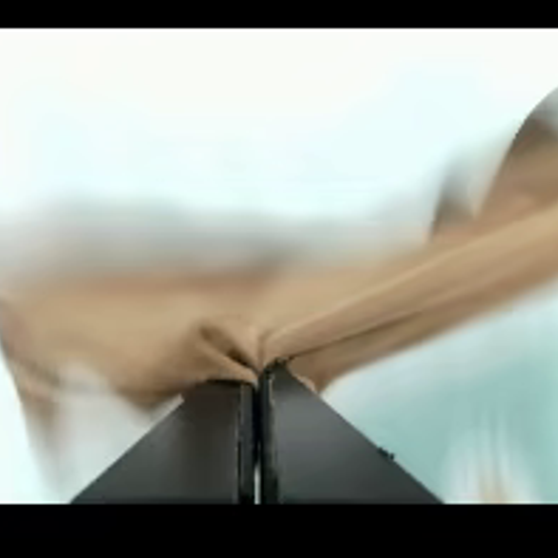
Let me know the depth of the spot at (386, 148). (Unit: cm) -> roughly 68.5 centimeters
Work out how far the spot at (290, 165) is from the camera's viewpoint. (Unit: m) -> roughly 0.632 meters
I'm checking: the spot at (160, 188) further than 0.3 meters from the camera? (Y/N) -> Y
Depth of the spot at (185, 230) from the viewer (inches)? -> roughly 22.7 inches
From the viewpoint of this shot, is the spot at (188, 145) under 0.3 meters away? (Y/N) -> N
